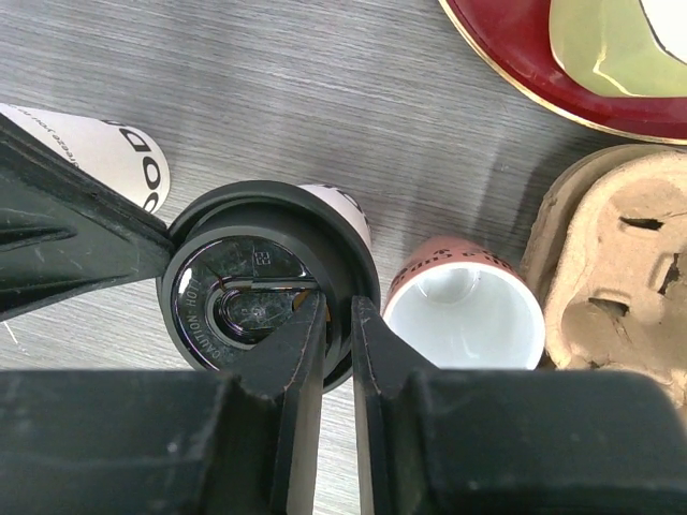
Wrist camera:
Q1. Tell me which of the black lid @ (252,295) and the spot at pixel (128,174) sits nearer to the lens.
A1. The black lid @ (252,295)

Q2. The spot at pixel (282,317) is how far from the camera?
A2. 0.150 metres

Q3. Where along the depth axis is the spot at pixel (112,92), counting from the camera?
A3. 0.260 metres

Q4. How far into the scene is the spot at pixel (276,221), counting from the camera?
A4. 0.138 metres

